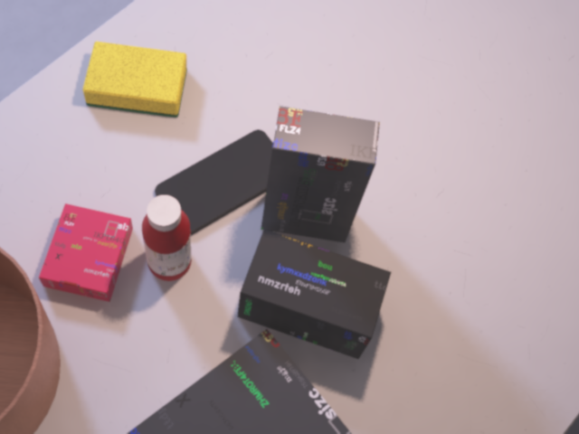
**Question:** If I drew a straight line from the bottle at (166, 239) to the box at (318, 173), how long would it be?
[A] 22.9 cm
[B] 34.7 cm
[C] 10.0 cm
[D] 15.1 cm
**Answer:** D

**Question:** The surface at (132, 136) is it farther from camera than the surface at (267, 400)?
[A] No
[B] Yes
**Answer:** B

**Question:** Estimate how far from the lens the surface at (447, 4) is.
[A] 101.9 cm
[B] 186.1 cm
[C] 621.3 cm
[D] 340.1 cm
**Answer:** A

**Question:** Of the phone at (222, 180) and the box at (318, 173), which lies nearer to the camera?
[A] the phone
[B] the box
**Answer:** B

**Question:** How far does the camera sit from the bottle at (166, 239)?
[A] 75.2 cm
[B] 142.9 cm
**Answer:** A

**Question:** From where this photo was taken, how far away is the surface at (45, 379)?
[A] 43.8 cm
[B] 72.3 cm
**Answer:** B

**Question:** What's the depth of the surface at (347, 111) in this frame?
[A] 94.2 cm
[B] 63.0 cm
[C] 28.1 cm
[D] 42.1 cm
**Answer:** A

